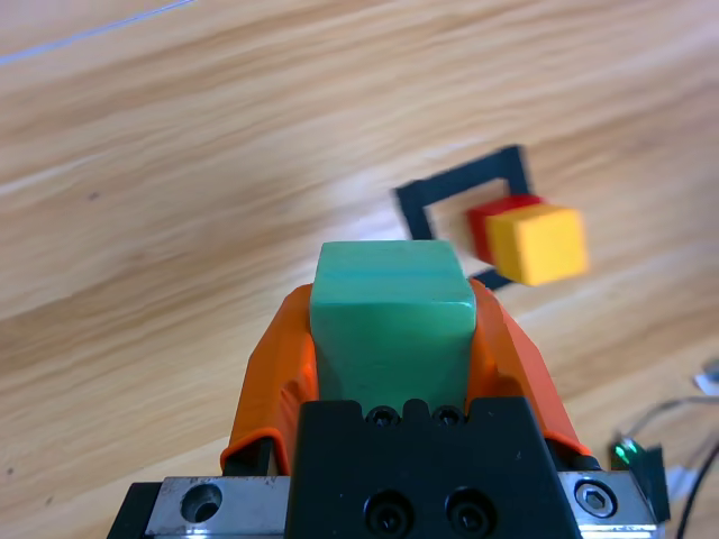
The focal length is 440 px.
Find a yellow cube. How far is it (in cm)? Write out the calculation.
Position in the image: (537, 247)
Endpoints: (492, 254), (583, 234)
Apparent size = √((583 − 492)² + (254 − 234)²) = 93 px
Physical size ≈ 5.6 cm
Distance = focal length × physical size ÷ apparent size = 440 × 5.6 ÷ 93 = 26.5 cm
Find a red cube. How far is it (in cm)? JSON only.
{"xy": [478, 216], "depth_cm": 31.2}
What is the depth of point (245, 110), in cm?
29.0
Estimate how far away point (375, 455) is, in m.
0.071
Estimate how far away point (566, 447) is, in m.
0.083
